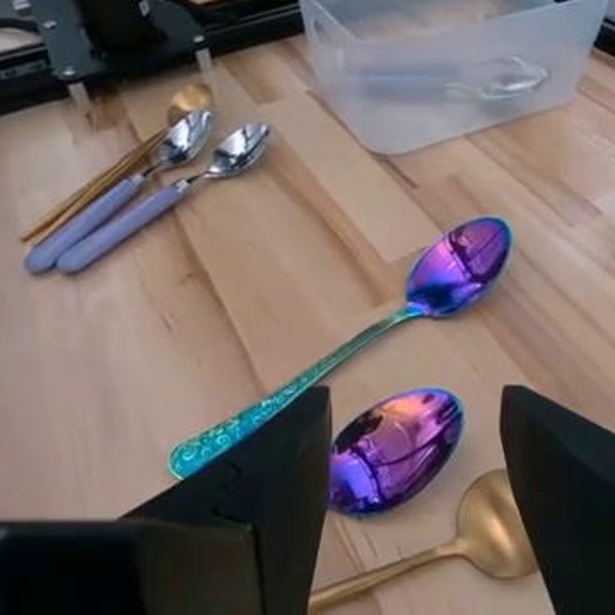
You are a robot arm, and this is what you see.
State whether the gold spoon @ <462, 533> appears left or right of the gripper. right
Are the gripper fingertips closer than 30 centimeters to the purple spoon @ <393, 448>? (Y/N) Y
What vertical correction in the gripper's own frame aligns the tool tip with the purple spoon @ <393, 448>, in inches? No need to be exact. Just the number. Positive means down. 3
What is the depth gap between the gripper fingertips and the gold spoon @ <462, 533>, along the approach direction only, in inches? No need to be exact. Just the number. 3
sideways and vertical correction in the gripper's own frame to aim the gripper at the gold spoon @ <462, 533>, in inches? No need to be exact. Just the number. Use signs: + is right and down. (1, 4)
